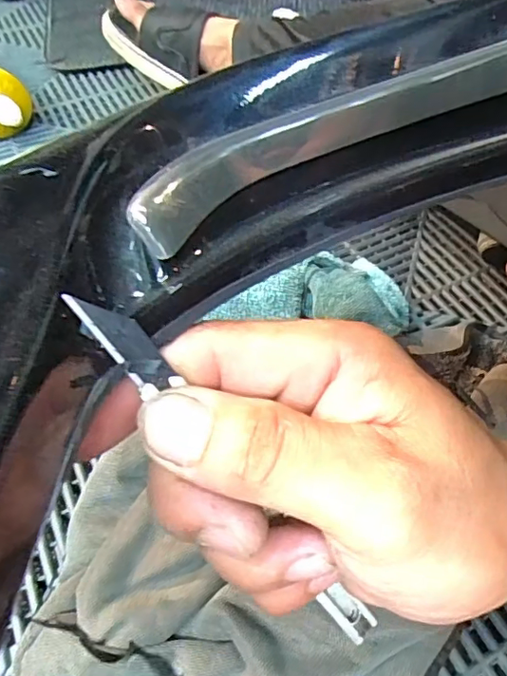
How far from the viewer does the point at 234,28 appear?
0.668 m

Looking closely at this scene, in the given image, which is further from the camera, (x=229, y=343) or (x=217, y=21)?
(x=217, y=21)

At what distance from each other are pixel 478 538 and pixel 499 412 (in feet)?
0.884

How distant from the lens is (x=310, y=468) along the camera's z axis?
4.67 inches

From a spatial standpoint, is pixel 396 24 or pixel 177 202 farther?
pixel 396 24

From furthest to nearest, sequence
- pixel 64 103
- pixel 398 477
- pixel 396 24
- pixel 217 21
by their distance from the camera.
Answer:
pixel 64 103, pixel 217 21, pixel 396 24, pixel 398 477

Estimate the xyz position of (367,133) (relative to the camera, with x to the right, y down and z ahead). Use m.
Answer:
(0.038, -0.066, 0.168)

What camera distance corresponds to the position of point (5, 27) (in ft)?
3.182

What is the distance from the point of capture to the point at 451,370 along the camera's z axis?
0.425 metres

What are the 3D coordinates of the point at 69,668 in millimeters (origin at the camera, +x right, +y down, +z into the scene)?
(-97, 182, 309)

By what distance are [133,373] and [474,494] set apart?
0.087m

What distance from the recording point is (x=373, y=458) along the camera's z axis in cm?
11.9

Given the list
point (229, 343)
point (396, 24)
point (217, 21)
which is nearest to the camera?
point (229, 343)

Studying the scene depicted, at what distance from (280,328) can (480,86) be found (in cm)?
11.0

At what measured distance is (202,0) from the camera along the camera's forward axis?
39.50 inches

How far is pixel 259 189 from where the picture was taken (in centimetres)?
16.5

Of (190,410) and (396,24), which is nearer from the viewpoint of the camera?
(190,410)

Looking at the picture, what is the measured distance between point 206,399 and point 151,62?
2.351 feet

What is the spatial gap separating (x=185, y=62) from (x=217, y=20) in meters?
0.065

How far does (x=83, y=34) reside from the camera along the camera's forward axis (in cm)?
92.7

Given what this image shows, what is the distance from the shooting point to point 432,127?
6.70 inches

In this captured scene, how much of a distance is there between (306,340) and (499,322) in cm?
42.9

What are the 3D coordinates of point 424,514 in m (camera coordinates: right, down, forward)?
(0.038, 0.039, 0.112)
